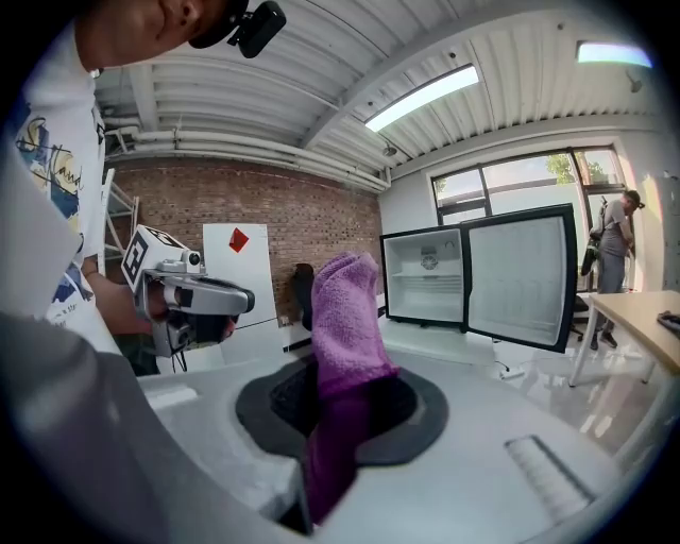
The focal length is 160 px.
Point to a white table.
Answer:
(425, 342)

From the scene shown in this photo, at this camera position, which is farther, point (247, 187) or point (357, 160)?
point (357, 160)

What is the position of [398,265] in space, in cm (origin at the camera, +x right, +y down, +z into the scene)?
(32.2, -1.8, 88.3)

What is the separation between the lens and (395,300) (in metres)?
0.85

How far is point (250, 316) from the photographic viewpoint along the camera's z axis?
1088 mm

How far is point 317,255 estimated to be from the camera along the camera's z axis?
214.5cm

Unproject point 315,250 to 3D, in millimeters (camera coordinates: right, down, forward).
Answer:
(-366, -243, 2125)

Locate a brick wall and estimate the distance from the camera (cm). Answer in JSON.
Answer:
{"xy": [265, 213], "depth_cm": 167.9}

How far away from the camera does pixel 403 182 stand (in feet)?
8.65

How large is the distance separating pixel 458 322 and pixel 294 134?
236.7 centimetres

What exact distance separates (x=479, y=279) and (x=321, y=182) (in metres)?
2.30

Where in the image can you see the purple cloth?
[346,307]

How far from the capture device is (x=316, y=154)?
1646mm

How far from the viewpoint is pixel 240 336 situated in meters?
1.02

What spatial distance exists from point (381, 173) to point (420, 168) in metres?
0.70

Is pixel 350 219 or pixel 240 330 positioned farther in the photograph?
pixel 350 219

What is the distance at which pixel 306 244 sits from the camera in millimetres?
2040

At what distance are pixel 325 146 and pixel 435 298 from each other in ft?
7.44

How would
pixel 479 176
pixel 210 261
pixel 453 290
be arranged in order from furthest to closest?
pixel 479 176 > pixel 210 261 > pixel 453 290

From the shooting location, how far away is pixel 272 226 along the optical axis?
174.5 centimetres
